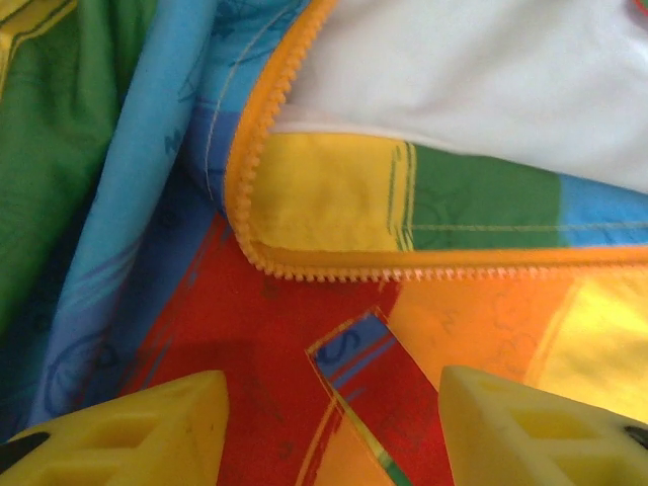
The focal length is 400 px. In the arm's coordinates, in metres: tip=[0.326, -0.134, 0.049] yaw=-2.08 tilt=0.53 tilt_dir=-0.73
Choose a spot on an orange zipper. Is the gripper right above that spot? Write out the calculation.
Orange zipper: at (426, 272)
Where the gripper would land: (325, 365)
Offset right in the image ≈ 0.032 m
Offset up in the image ≈ 0.027 m
Image right, in the arm's axes = (cos(yaw), sin(yaw)) = (cos(-2.08), sin(-2.08)) = (-0.487, -0.873)
Image up, in the arm's axes = (-sin(yaw), cos(yaw)) = (0.873, -0.487)
Move = offset right · image right + offset up · image up = 0.032 · (-0.487, -0.873) + 0.027 · (0.873, -0.487) = (0.008, -0.041) m
New position = tip + move = (0.326, -0.134) + (0.008, -0.041) = (0.334, -0.175) m
Length of the move = √(0.008² + (-0.041)²) = 0.042 m
Lined up (within 0.02 m)? 0.042 ≥ 0.02, so no
